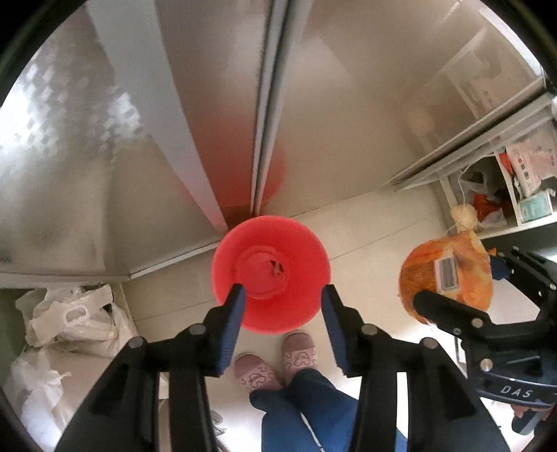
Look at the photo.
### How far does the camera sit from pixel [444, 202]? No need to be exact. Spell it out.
Sixty-nine centimetres

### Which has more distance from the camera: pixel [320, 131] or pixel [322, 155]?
Pixel [322, 155]

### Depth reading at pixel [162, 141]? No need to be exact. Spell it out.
Nine centimetres

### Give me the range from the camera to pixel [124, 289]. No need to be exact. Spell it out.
Forty-seven centimetres

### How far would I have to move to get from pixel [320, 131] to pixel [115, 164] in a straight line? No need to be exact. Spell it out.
Sixteen centimetres

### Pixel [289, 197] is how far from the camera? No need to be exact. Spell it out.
Thirty-six centimetres

